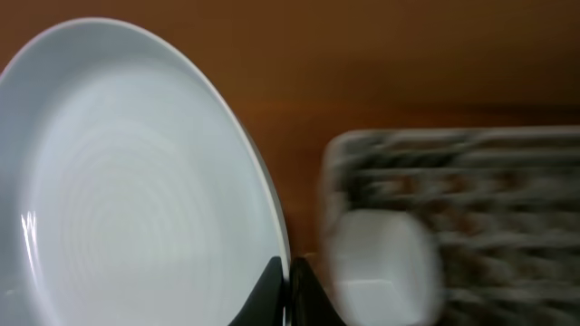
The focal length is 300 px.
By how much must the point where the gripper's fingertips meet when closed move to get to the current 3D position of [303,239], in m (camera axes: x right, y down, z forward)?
(0.020, 0.061, 0.269)

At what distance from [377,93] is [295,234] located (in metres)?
0.232

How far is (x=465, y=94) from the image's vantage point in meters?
0.406

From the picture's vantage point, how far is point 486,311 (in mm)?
316

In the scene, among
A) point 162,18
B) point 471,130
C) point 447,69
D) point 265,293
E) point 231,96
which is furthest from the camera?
point 231,96

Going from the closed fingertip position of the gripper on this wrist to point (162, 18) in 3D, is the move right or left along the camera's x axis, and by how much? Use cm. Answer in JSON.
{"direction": "left", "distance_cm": 14.5}

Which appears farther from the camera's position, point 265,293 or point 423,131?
point 423,131

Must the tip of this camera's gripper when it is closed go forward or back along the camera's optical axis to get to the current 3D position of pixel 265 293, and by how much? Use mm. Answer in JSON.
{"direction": "back", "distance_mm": 28}

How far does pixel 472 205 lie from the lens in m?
0.354

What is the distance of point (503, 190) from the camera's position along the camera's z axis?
1.157 feet

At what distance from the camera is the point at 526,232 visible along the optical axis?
338mm

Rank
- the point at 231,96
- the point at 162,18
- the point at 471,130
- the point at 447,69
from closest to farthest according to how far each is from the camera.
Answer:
the point at 471,130, the point at 162,18, the point at 447,69, the point at 231,96

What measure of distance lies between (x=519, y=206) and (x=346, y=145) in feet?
0.742

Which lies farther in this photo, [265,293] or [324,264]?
[324,264]

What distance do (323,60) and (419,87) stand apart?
139 millimetres

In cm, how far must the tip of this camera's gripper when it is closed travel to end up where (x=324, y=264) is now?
27.4

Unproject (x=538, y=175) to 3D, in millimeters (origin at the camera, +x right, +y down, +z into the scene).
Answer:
(303, 16, 350)

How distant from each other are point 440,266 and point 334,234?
0.412 feet

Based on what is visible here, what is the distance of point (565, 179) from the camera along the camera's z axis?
13.58 inches

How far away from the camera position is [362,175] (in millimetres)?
371

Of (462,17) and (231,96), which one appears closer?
(462,17)

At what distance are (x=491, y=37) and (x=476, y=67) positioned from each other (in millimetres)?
43

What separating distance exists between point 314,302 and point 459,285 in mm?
342

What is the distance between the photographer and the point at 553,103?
1.307 ft

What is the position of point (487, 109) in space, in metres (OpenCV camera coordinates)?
(0.284, -0.075, 0.413)

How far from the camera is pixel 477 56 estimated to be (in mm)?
358

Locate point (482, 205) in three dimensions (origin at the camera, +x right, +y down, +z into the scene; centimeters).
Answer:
(23.6, 5.2, 35.2)
